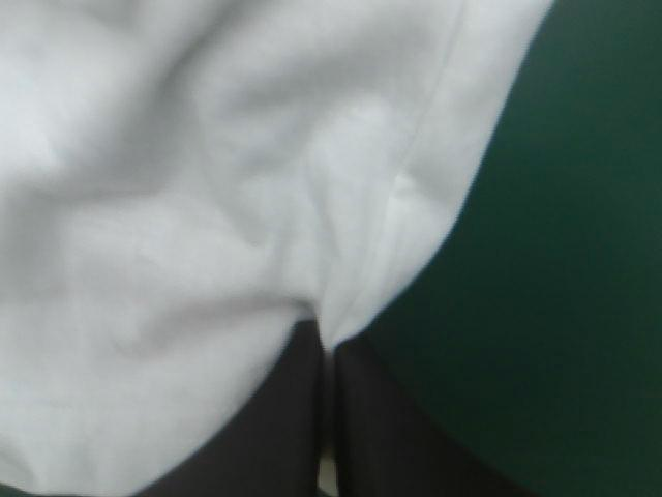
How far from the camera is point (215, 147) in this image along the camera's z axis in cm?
10.6

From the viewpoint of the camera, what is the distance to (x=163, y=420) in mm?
125

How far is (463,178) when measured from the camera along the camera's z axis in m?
0.107

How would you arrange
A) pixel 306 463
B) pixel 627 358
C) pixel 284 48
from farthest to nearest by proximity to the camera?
pixel 627 358 > pixel 284 48 > pixel 306 463

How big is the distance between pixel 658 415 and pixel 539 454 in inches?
1.26

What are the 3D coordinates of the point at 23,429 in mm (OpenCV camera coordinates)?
(-73, 50, 125)

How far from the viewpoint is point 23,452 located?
127 millimetres

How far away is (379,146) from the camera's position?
0.106 m

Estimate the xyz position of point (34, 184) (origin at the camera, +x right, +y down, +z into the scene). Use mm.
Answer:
(-60, -8, 106)

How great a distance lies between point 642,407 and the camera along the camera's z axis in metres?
0.133

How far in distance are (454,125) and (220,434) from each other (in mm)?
70

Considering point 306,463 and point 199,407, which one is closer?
point 306,463

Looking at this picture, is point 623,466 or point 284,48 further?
point 623,466

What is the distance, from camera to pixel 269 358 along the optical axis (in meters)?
0.121

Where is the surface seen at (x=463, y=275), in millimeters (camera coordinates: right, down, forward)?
(32, 12, 119)

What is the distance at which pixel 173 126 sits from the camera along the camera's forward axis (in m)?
0.105

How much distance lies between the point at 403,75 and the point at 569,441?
10.9cm

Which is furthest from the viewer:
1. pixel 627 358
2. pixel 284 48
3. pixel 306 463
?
pixel 627 358

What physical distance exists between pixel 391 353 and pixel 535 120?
65 millimetres

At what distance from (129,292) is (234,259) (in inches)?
1.00

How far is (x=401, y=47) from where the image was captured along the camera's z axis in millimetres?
99

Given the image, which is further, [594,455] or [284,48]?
[594,455]

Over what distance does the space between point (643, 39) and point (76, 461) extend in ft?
0.511
